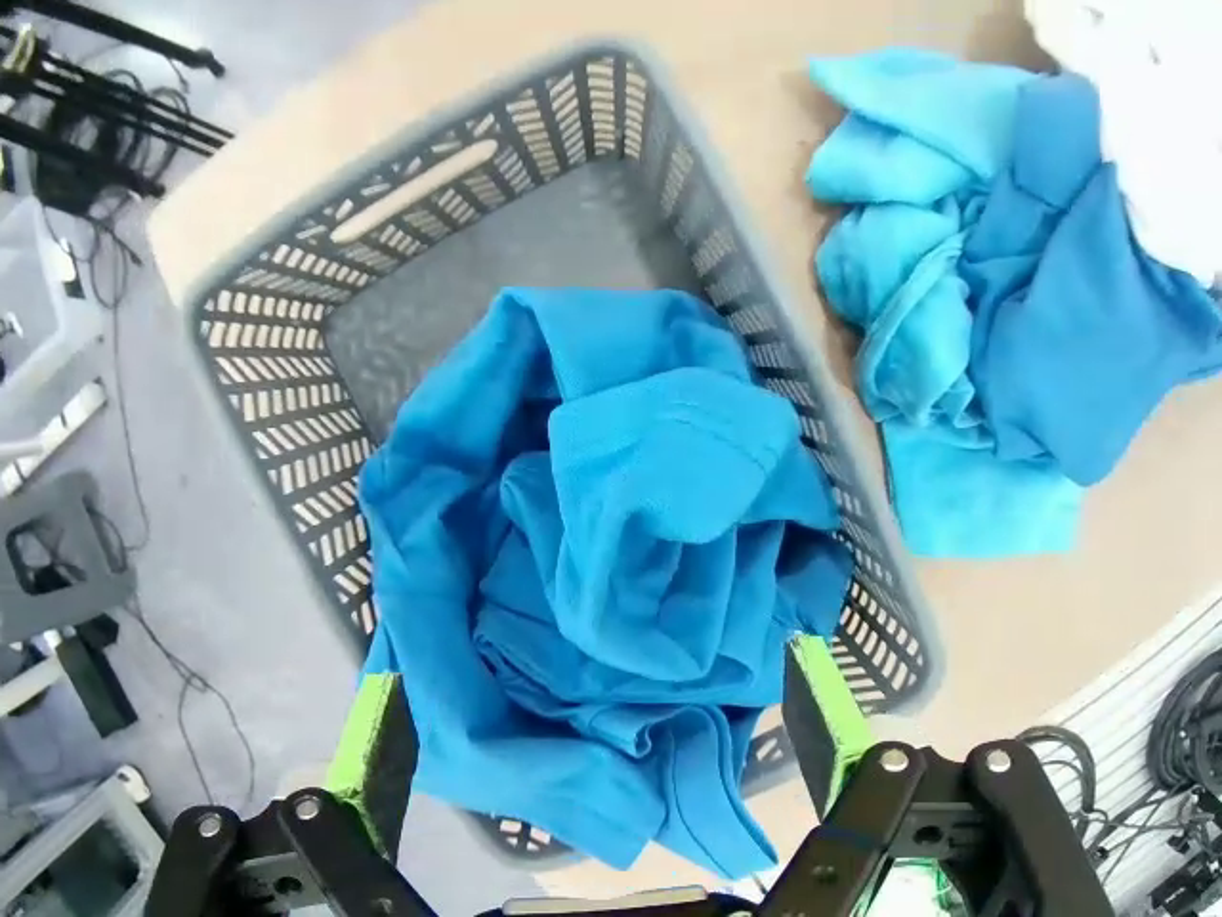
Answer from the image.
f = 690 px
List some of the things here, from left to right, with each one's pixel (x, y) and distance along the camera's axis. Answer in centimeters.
1. gray plastic basket: [585, 167], 34.3 cm
2. blue cloth: [598, 543], 21.8 cm
3. blue cloth: [923, 138], 28.6 cm
4. blue cloth: [1079, 333], 26.0 cm

